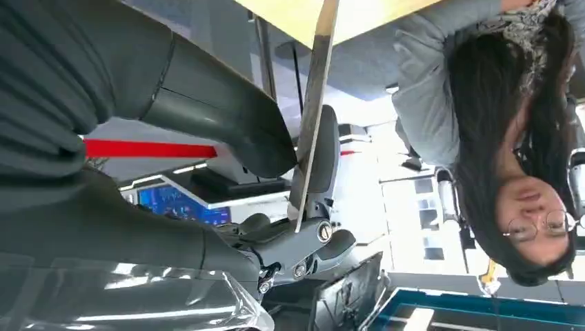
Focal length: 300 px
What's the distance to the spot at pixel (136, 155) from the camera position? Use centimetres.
87.8 centimetres

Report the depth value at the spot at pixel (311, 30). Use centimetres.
53.1 centimetres

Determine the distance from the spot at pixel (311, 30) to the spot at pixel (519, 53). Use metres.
0.433 metres

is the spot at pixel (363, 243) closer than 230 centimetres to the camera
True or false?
false

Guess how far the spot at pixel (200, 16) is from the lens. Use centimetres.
120.6 centimetres

